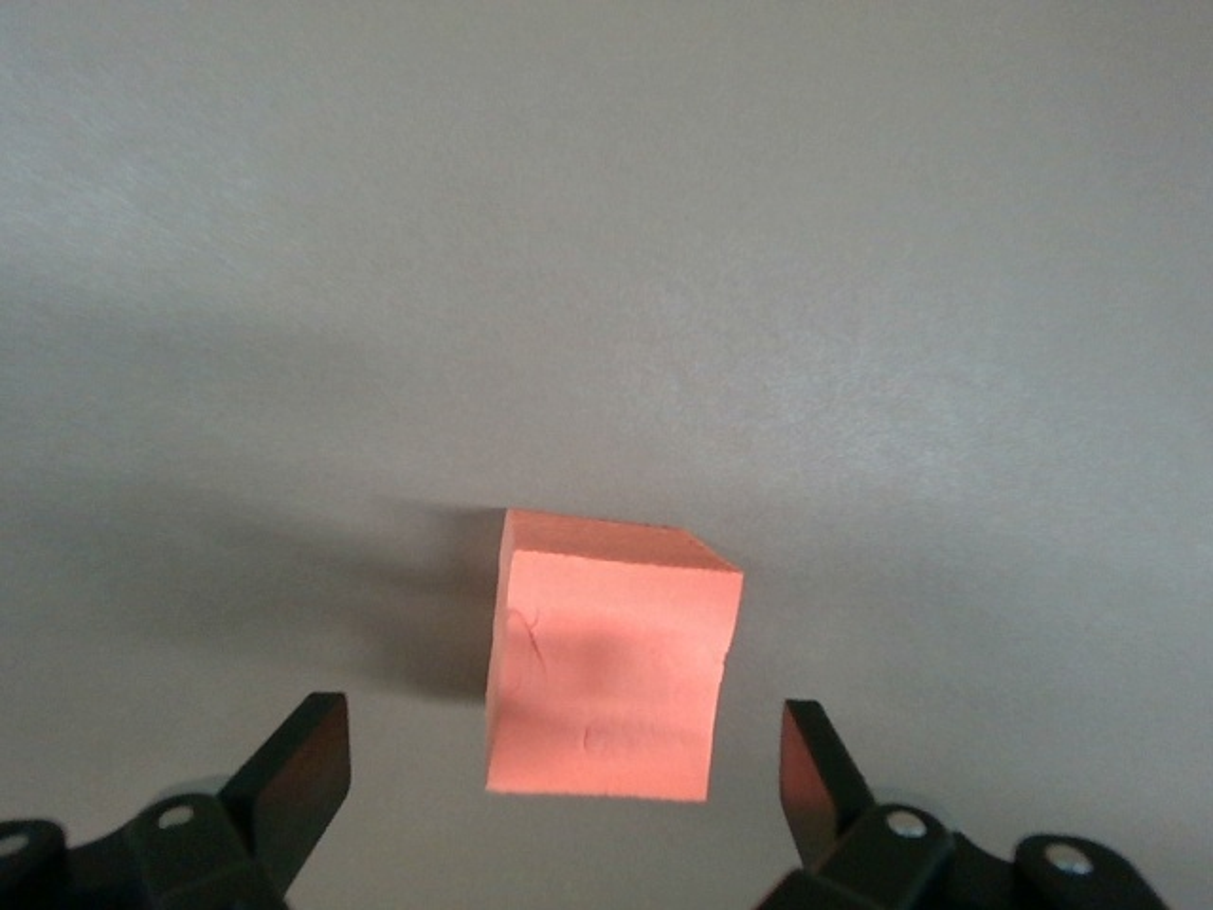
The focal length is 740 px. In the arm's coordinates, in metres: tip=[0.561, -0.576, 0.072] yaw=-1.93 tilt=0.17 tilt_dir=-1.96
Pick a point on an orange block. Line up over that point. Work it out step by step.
Orange block: pixel (611, 656)
Spot straight below the gripper: (559, 712)
Offset right in the picture ~ 0.013 m
Offset up in the picture ~ 0.013 m
Picture right, in the arm's axes = (cos(yaw), sin(yaw)) = (cos(-1.93), sin(-1.93)) = (-0.352, -0.936)
Picture up, in the arm's axes = (-sin(yaw), cos(yaw)) = (0.936, -0.352)
Move = offset right * picture right + offset up * picture up = 0.013 * (-0.352, -0.936) + 0.013 * (0.936, -0.352) = (0.008, -0.017) m
Goal = tip + move = (0.561, -0.576) + (0.008, -0.017) = (0.569, -0.593) m
Length of the move = sqrt(0.008**2 + (-0.017)**2) = 0.019 m
Already lined up (within 0.02 m)? 0.019 < 0.02, so yes
